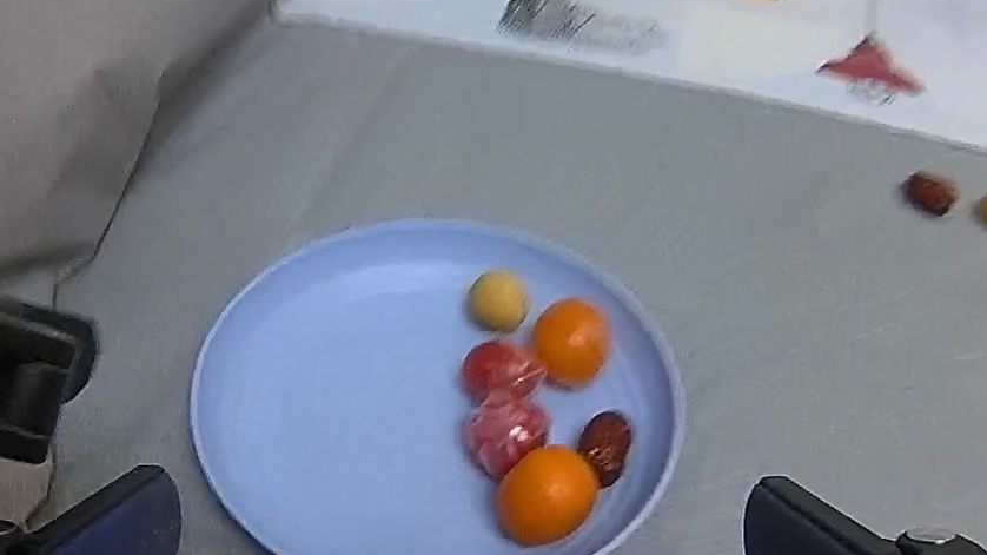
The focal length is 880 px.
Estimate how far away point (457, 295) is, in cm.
42.0
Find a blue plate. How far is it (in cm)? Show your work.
Location: (305, 403)
Edges: (196, 363), (675, 463)
Size in the image = sqrt((675 - 196)^2 + (463 - 363)^2) = 489 px
Actual size: about 19.9 cm
Distance from the camera = focal length * actual size / size in the image = 880 * 19.9 / 489 = 35.8 cm
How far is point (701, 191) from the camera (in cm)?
49.2
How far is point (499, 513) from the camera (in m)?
0.32
